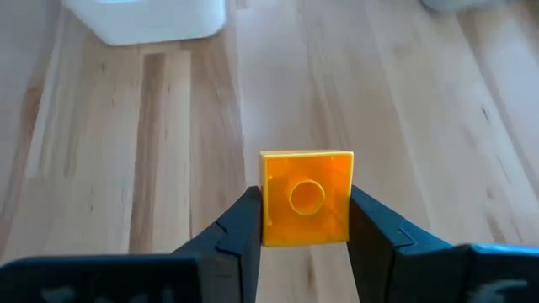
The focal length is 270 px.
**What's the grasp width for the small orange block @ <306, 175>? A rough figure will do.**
29mm

